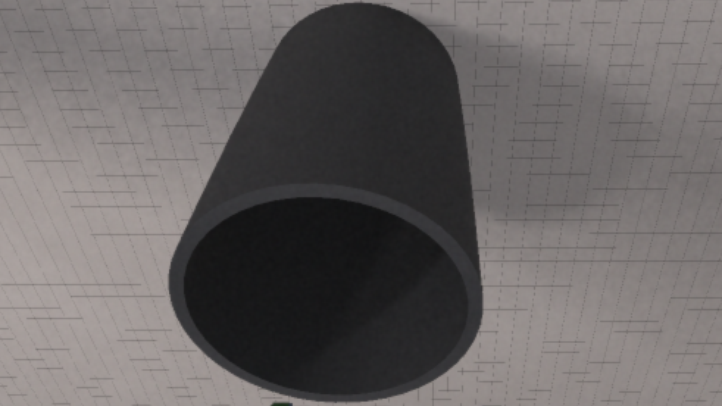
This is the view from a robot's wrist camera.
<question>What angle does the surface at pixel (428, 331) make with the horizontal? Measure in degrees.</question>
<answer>90 degrees.</answer>
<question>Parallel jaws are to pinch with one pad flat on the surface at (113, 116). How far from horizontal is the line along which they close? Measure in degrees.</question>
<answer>90 degrees.</answer>
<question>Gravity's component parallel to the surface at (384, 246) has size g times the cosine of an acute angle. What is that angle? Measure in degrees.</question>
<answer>1 degree.</answer>
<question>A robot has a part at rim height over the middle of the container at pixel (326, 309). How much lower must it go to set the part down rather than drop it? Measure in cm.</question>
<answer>13 cm.</answer>
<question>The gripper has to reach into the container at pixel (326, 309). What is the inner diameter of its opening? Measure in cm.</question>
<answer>9 cm.</answer>
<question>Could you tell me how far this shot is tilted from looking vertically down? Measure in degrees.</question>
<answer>38 degrees.</answer>
